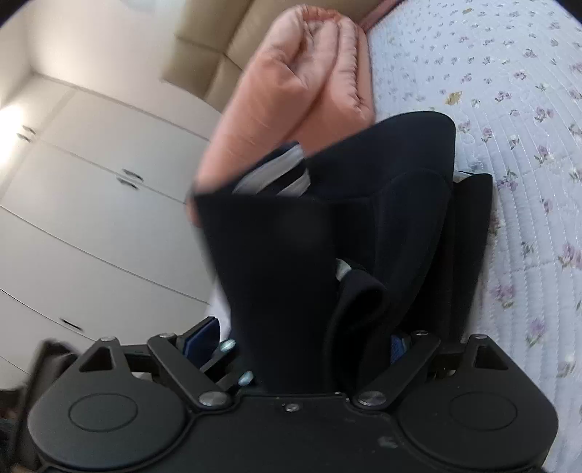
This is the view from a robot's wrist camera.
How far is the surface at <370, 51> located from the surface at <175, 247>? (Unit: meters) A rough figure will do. approximately 1.34m
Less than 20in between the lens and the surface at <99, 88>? no
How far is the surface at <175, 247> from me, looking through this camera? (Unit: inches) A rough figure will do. approximately 56in
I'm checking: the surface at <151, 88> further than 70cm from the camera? yes
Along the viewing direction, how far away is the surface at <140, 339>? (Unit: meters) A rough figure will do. approximately 1.24m
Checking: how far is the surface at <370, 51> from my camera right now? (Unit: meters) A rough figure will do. approximately 0.46m
